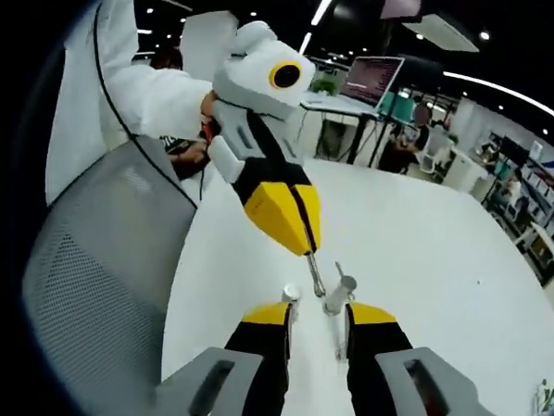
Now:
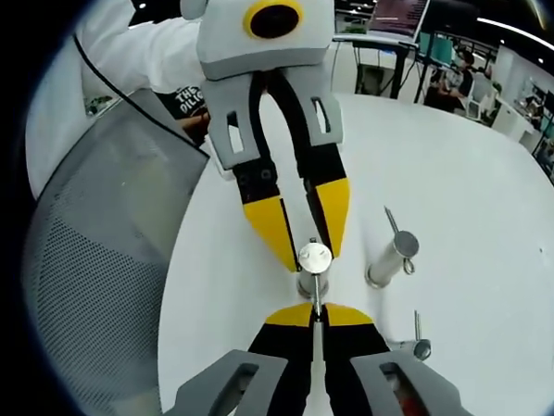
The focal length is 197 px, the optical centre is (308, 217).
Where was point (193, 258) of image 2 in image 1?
[190, 292]
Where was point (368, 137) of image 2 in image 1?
[325, 203]
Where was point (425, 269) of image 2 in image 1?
[367, 302]
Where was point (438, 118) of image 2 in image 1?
[390, 180]
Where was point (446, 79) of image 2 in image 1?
[403, 134]
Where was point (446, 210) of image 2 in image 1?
[385, 260]
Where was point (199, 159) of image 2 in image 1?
[189, 209]
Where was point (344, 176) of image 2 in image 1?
moved
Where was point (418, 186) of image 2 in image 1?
[362, 243]
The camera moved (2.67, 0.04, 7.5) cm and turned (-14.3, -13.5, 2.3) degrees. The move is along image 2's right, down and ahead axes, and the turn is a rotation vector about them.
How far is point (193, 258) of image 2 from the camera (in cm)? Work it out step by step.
Match in image 1: (190, 292)
Lens distortion: too large to triangulate
Depth by eye ≈ 17.5 cm
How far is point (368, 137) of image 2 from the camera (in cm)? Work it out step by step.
Match in image 1: (325, 203)
Lens distortion: too large to triangulate
Depth by eye ≈ 29.9 cm
